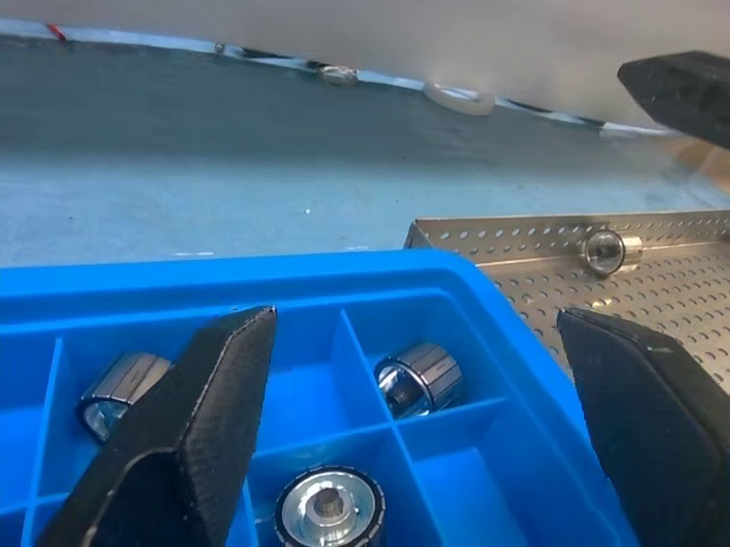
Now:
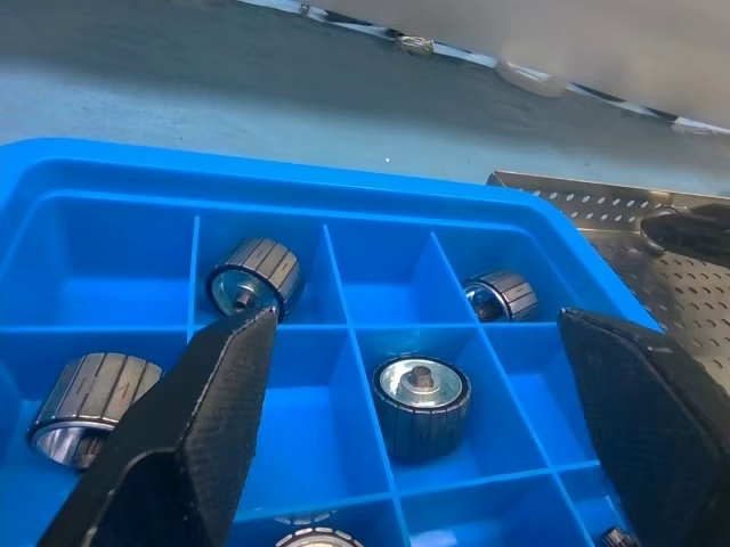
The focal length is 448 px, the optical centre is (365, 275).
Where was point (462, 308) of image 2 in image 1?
[374, 404]
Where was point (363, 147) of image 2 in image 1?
[280, 200]
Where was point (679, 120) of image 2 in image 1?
[606, 125]
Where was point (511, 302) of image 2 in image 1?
[431, 384]
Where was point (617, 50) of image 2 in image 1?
[540, 64]
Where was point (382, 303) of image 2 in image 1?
[295, 395]
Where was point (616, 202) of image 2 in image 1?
[547, 231]
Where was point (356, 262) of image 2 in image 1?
hidden
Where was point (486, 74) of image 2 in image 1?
[415, 98]
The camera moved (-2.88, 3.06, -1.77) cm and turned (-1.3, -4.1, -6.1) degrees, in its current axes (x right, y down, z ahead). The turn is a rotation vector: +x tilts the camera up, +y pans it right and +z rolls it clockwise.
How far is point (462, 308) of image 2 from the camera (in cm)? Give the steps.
Match in image 1: (374, 404)
Lens distortion: small
Without the rotation = (374, 404) rotated by (1.3, 4.1, 6.1) degrees = (393, 395)
Parallax in y = 395 − 308 = 87 px
Pixels from centre = 395 − 275 = 120 px
Depth = (focal length × move down − pixels from centre × move ahead) ÷ parallax = (448 × 3.06 − 120 × (-1.77)) ÷ 87 = (1370.88 − (-212.4)) ÷ 87 = 1583.28 ÷ 87 = 18.2 cm
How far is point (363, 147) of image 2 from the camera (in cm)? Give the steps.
Match in image 1: (280, 200)
Lens distortion: small
Without the rotation = (280, 200) rotated by (1.3, 4.1, 6.1) degrees = (321, 183)
Parallax in x = 321 − 363 = -42 px
Pixels from centre = 321 − 365 = -44 px
Depth = (focal length × move right − pixels from centre × move ahead) ÷ parallax = (448 × (-2.88) − (-44) × (-1.77)) ÷ (-42) = (-1290.24 − 77.88) ÷ (-42) = -1368.12 ÷ (-42) = 32.6 cm
